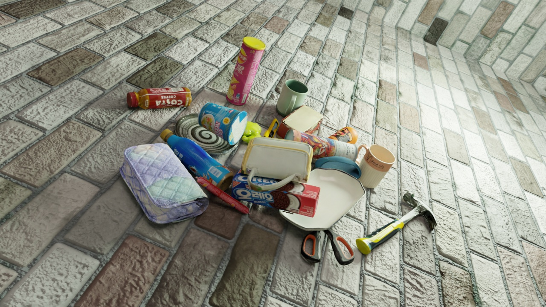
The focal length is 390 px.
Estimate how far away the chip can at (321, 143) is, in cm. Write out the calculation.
Edge pixels: (284, 139), (357, 156)
Actual span across the line of sight ~ 21.9 cm
Span in the image = sqrt((357 - 284)**2 + (156 - 139)**2) = 75 px
Distance = focal length * actual span / span in the image = 390 * 21.9 / 75 = 113.9 cm
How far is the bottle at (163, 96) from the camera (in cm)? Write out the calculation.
Edge pixels: (126, 100), (191, 96)
Actual span across the line of sight ~ 18.6 cm
Span in the image = sqrt((191 - 126)**2 + (100 - 96)**2) = 65 px
Distance = focal length * actual span / span in the image = 390 * 18.6 / 65 = 111.6 cm
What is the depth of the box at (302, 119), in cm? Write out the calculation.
Edge pixels: (279, 123), (322, 117)
Actual span across the line of sight ~ 13.7 cm
Span in the image = sqrt((322 - 279)**2 + (123 - 117)**2) = 43 px
Distance = focal length * actual span / span in the image = 390 * 13.7 / 43 = 124.3 cm
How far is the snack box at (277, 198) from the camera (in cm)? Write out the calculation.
Edge pixels: (232, 183), (317, 202)
Actual span across the line of sight ~ 20.7 cm
Span in the image = sqrt((317 - 232)**2 + (202 - 183)**2) = 87 px
Distance = focal length * actual span / span in the image = 390 * 20.7 / 87 = 92.8 cm
